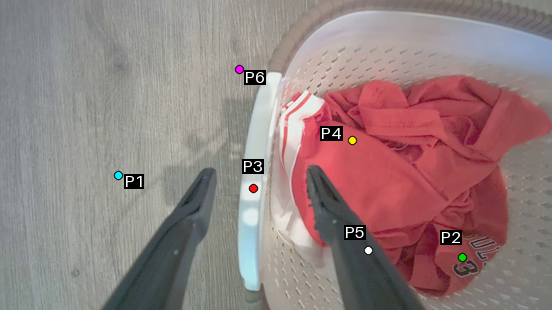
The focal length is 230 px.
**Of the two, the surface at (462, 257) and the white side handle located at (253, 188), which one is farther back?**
the surface at (462, 257)

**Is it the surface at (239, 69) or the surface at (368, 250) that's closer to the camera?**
the surface at (368, 250)

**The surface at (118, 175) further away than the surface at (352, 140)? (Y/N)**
Y

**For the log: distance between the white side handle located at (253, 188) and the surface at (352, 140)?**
5.7in

